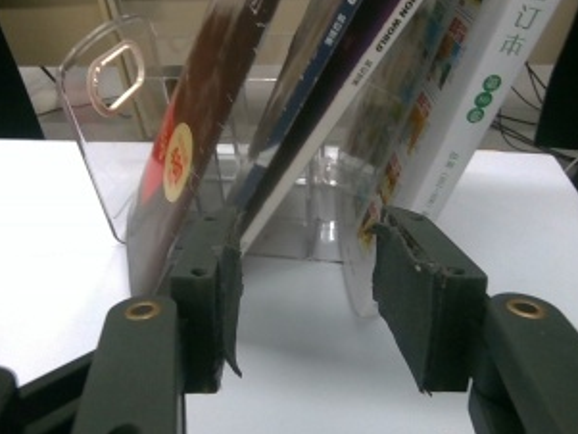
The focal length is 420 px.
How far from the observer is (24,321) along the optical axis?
11.06 inches

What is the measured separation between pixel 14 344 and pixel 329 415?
20.8cm

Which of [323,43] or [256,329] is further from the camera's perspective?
[256,329]

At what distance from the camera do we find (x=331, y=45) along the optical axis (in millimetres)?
163

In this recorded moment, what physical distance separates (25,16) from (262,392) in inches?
72.02

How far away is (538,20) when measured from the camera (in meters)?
0.153

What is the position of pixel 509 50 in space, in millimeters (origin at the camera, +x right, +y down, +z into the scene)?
(84, -63, 160)

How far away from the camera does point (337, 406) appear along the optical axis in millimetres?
231

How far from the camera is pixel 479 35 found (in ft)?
0.552

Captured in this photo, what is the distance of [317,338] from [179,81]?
0.181m

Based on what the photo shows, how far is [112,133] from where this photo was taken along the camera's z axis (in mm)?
313

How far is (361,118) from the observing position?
1.083 ft

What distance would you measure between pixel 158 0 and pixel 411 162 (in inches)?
59.50

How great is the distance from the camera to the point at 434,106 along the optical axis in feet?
0.654

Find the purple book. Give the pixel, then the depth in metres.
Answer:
(317, 104), 0.189 metres

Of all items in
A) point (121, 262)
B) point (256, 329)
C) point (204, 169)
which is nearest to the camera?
point (204, 169)

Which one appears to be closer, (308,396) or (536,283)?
(308,396)

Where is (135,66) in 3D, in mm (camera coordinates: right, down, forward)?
(-128, -125, 339)
